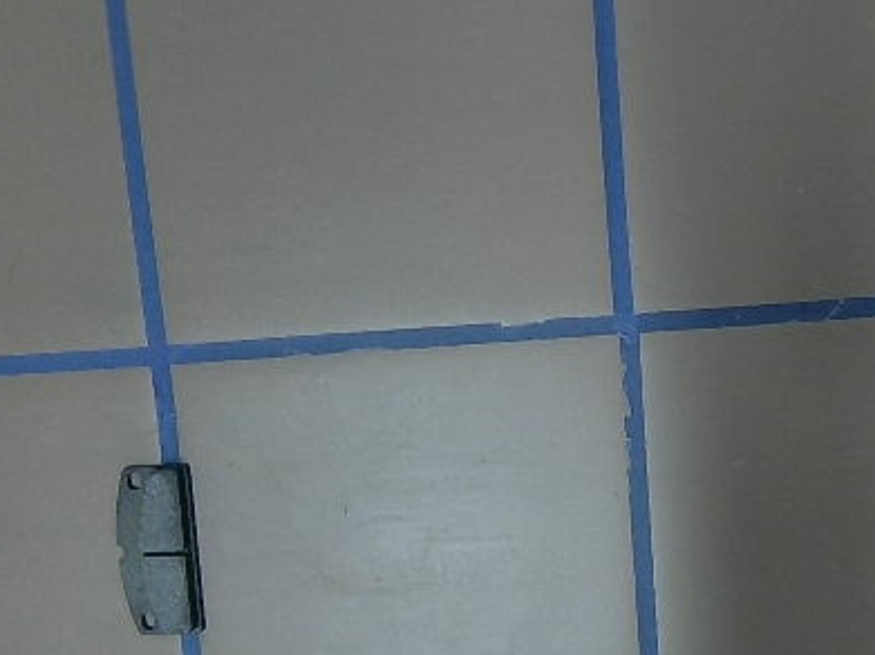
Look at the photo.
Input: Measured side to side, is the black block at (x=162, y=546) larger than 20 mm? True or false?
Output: true
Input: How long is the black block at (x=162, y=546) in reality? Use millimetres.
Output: around 89 mm
